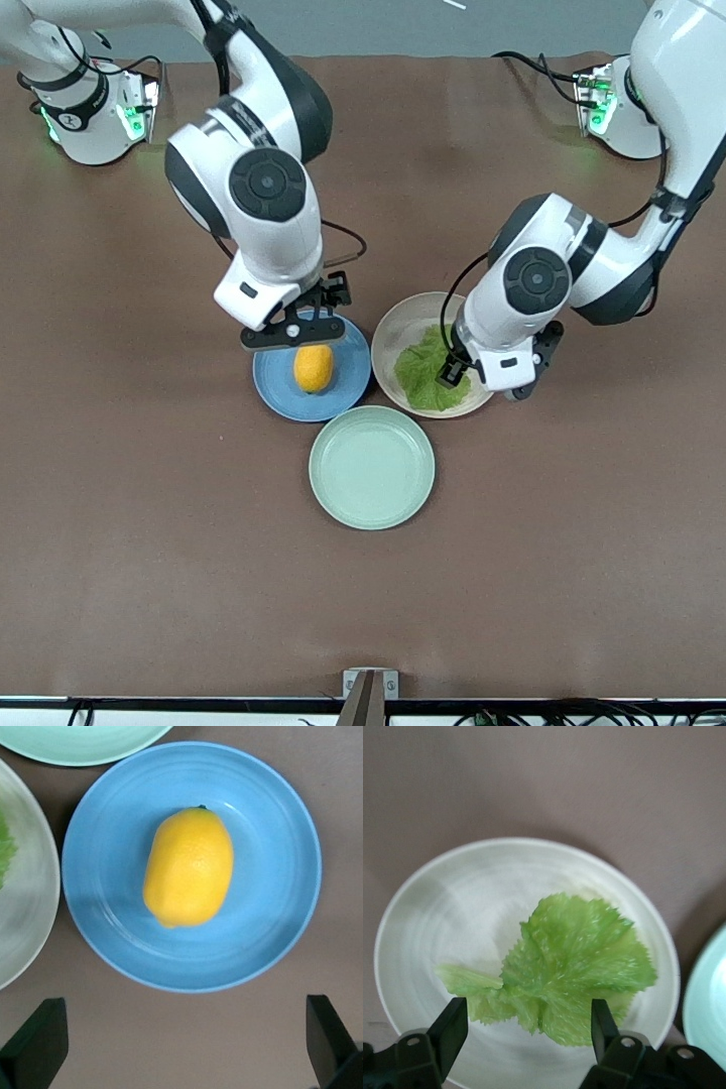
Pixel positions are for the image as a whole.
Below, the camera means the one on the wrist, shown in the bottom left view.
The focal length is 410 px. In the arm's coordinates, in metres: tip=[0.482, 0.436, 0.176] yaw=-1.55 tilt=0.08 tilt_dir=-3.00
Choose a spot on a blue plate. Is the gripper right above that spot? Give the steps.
Blue plate: at (283, 905)
Going straight down, the gripper lands at: (194, 907)
Offset right in the image: about 0.072 m
Offset up in the image: about -0.017 m
Image right, in the arm's axes = (cos(yaw), sin(yaw)) = (cos(-1.55), sin(-1.55)) = (0.021, -1.000)
Image up, in the arm's axes = (-sin(yaw), cos(yaw)) = (1.000, 0.021)
Move = offset right * image right + offset up * image up = 0.072 * (0.021, -1.000) + (-0.017) * (1.000, 0.021) = (-0.015, -0.072) m
New position = tip + move = (0.482, 0.436) + (-0.015, -0.072) = (0.467, 0.364) m
Distance to move = sqrt((-0.015)^2 + (-0.072)^2) = 0.074 m
Lined up (within 0.02 m)? 0.074 >= 0.02, so no
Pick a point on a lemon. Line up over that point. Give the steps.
Lemon: at (188, 864)
Going straight down, the gripper lands at: (194, 907)
Offset right in the image: about -0.003 m
Offset up in the image: about 0.030 m
Image right, in the arm's axes = (cos(yaw), sin(yaw)) = (cos(-1.55), sin(-1.55)) = (0.021, -1.000)
Image up, in the arm's axes = (-sin(yaw), cos(yaw)) = (1.000, 0.021)
Move = offset right * image right + offset up * image up = -0.003 * (0.021, -1.000) + 0.030 * (1.000, 0.021) = (0.030, 0.004) m
New position = tip + move = (0.482, 0.436) + (0.030, 0.004) = (0.512, 0.440) m
Distance to move = sqrt(0.030^2 + 0.004^2) = 0.030 m
Lined up before the move (within 0.02 m)? 0.030 >= 0.02, so no
